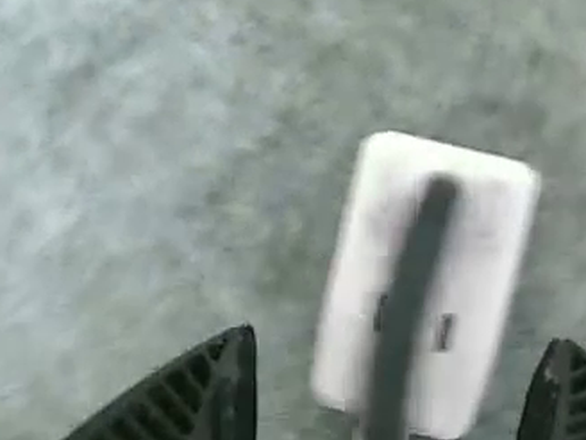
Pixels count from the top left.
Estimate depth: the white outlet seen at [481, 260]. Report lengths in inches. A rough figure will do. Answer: 6 inches.
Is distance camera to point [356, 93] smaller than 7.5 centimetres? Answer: No.
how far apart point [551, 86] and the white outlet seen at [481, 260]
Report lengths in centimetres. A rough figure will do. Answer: 5 centimetres.
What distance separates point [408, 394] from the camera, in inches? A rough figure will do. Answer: 6 inches.
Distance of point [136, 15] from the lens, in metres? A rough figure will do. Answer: 0.18 metres.
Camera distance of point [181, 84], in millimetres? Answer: 177 millimetres.
